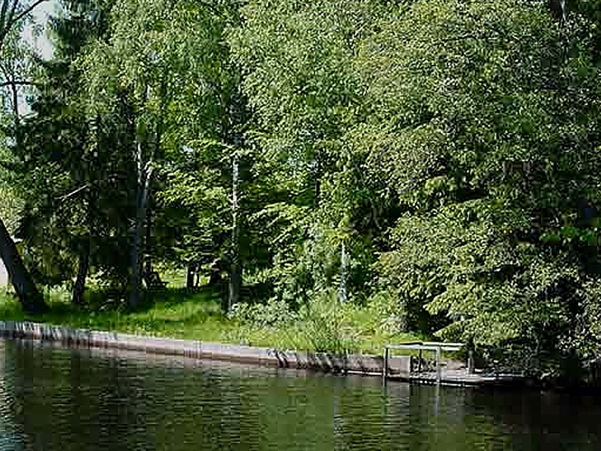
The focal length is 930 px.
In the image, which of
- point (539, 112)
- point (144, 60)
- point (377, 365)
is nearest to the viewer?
point (539, 112)

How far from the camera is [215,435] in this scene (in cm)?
1475

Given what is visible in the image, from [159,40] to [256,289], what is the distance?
919cm

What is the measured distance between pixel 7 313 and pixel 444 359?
17871 mm

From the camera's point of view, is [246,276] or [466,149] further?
[246,276]

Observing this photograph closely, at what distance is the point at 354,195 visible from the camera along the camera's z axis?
24.6 meters

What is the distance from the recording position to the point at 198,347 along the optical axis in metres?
25.2

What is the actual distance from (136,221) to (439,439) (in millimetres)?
19534

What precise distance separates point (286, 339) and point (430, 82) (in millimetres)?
8150

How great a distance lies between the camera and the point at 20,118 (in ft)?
111

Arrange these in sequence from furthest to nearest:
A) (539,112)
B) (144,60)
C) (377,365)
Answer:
(144,60) > (377,365) > (539,112)

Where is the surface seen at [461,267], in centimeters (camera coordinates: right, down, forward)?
(346, 90, 2017)

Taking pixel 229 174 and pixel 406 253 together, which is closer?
pixel 406 253

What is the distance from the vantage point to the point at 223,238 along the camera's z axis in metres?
31.1

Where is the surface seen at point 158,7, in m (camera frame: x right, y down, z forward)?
(-4.29, -6.57, 27.83)

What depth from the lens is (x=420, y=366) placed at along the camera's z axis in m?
21.3

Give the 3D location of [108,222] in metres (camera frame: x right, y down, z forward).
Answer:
(-6.82, -0.11, 32.87)

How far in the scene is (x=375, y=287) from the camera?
2612 cm

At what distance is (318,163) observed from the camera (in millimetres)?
26607

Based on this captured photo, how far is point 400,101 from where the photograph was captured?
808 inches

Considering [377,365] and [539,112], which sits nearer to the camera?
[539,112]

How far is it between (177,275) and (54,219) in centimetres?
1373

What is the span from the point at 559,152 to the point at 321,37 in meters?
7.61
